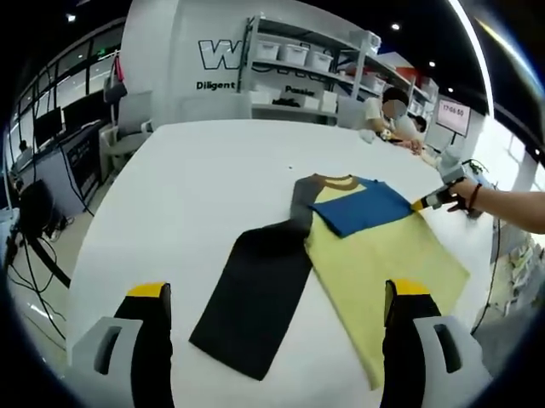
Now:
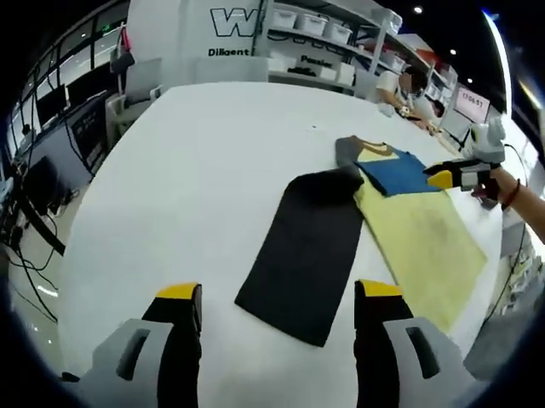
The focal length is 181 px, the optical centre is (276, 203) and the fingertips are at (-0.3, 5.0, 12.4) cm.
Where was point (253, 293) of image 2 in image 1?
[205, 333]
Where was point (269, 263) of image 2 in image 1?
[220, 307]
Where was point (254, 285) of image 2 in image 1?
[206, 326]
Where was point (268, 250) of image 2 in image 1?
[219, 296]
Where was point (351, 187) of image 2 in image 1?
[296, 238]
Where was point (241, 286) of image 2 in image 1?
[195, 325]
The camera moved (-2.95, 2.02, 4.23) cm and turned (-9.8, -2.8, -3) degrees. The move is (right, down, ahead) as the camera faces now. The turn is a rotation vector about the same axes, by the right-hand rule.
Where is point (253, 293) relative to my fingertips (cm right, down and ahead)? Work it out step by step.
Same point in image 1: (205, 333)
Lens distortion: too large to triangulate
Depth by eye ~ 14.5 cm
Right of the camera ~ -2.0 cm
Down from the camera ~ 8.0 cm
From the fingertips = (right, down, depth) - fingertips = (-2.0, 8.0, 14.5) - (-0.3, 5.0, 12.4) = (-1.7, 3.0, 2.1) cm
Is that point where the fingertips would close? no
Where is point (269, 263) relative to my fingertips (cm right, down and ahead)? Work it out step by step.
Same point in image 1: (220, 307)
Lens distortion: too large to triangulate
Depth by eye ~ 16.8 cm
Right of the camera ~ -0.7 cm
Down from the camera ~ 5.8 cm
From the fingertips = (right, down, depth) - fingertips = (-0.7, 5.8, 16.8) - (-0.3, 5.0, 12.4) = (-0.4, 0.8, 4.4) cm
Is that point where the fingertips would close? no
